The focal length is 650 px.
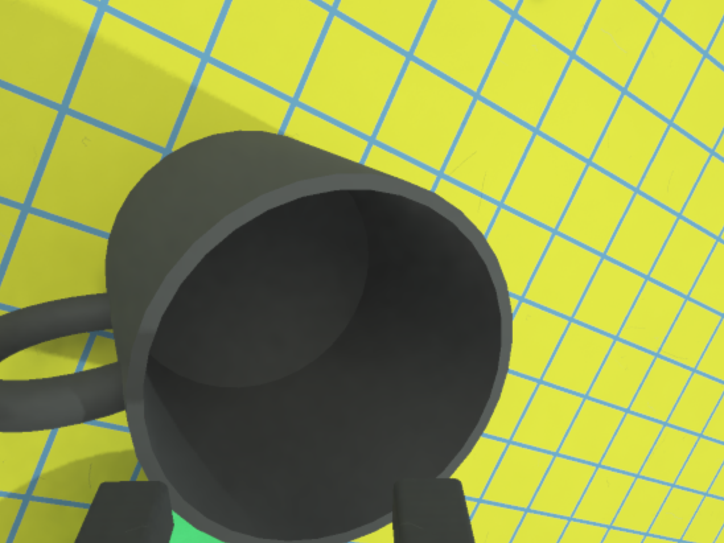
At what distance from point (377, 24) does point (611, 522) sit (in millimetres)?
255

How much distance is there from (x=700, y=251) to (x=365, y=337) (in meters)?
0.17

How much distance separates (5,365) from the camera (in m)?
0.18

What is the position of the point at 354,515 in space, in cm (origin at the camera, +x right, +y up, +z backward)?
(-0.2, -5.7, -15.1)

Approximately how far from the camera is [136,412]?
0.388 feet

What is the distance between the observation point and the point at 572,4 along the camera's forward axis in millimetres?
221

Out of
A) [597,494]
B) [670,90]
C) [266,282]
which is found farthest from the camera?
[597,494]

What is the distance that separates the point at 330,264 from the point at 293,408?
47 millimetres

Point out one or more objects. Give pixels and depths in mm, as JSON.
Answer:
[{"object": "mug", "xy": [268, 341], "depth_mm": 208}]

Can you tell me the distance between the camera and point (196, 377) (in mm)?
201

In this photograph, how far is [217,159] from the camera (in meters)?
0.15

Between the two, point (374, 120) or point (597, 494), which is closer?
point (374, 120)

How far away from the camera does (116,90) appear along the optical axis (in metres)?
0.17

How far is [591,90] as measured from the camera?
0.768 ft

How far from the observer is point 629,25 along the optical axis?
0.763 ft

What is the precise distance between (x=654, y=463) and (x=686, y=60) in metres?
0.18

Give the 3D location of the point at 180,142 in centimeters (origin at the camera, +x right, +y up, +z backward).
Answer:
(-5.2, 3.7, -18.3)

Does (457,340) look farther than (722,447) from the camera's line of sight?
No
